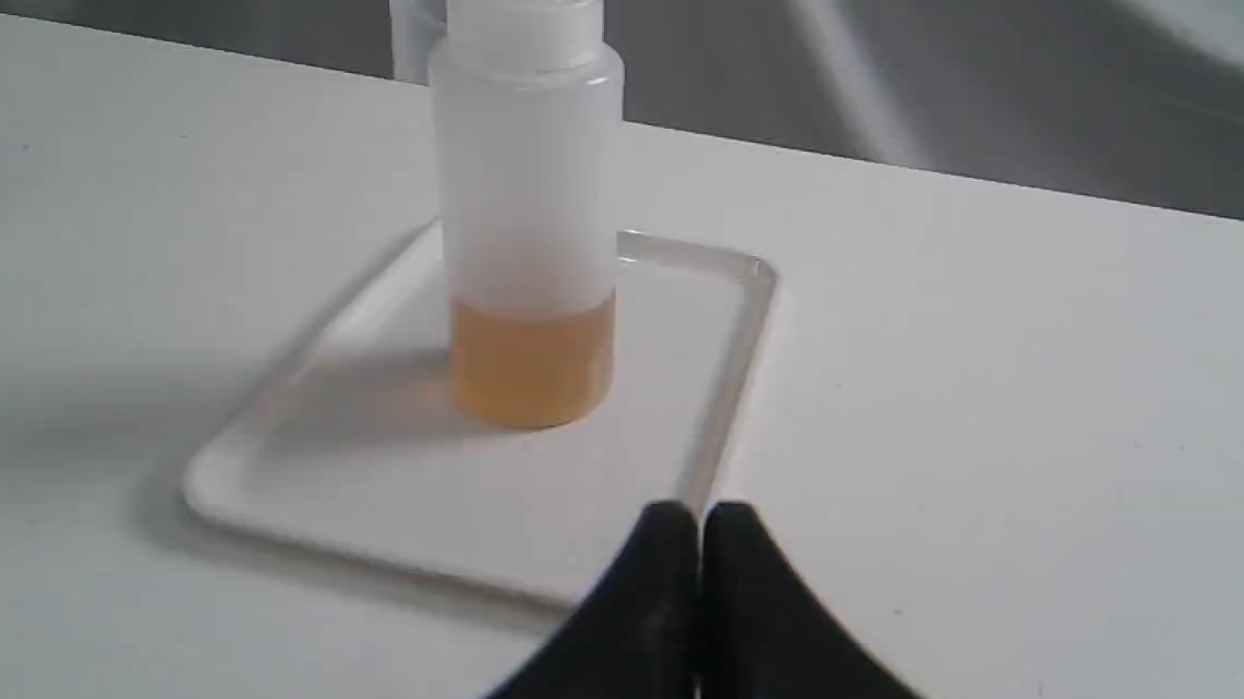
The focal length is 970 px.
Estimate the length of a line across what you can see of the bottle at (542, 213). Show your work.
True size ≈ 6.5 cm
Edge pixels: (441, 213), (613, 213)
Size in pixels = 613 - 441 = 172 px
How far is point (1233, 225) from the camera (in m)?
0.650
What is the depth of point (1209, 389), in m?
0.486
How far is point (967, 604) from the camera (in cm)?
35.7
